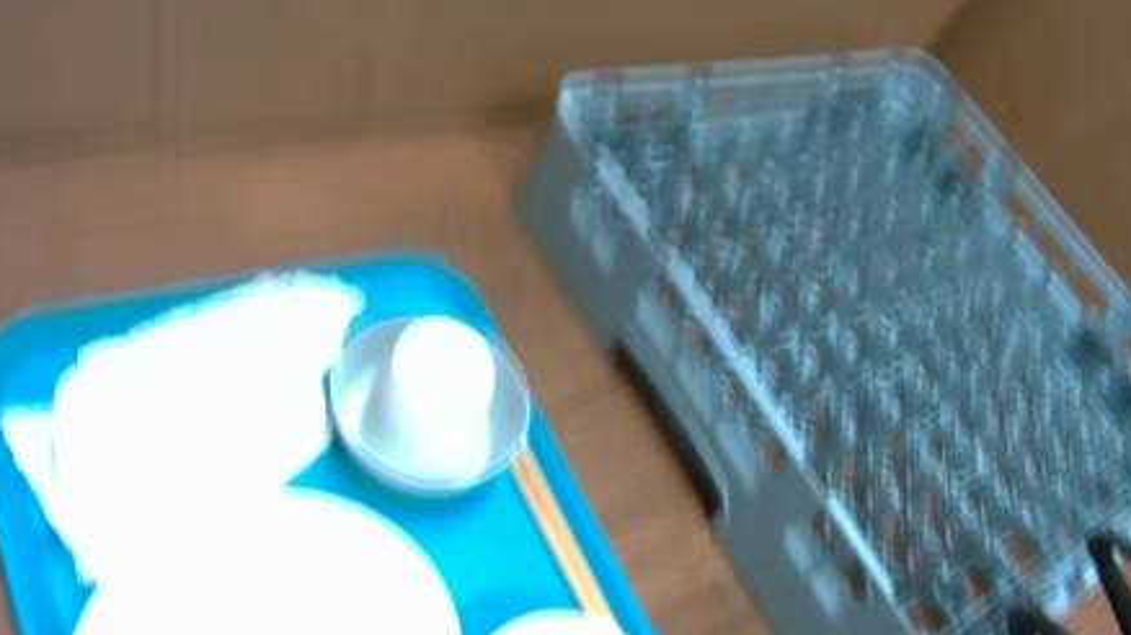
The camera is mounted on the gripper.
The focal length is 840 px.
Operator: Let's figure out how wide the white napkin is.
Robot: My estimate is 0.11 m.
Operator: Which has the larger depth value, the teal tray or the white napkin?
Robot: It's the teal tray.
